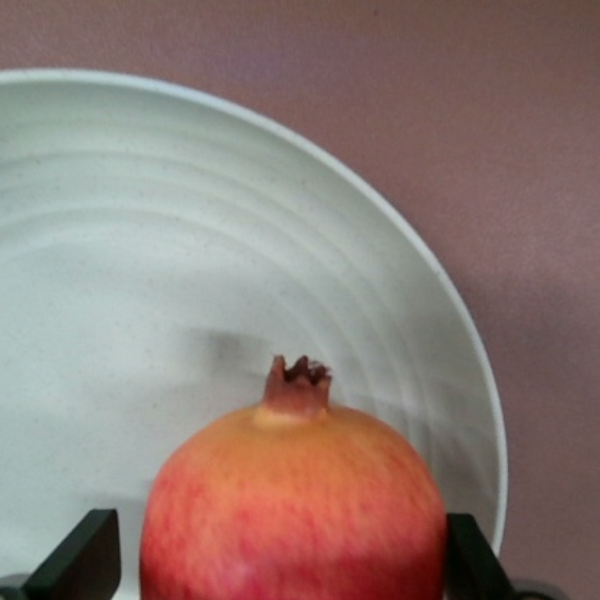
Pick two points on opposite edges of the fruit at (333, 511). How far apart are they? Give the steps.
Actual size ≈ 7.0 cm
Edge pixels: (146, 511), (443, 511)
Apparent size = 443 - 146 = 297 px
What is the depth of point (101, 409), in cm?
16.6
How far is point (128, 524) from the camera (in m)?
0.17
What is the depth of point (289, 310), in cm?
16.5
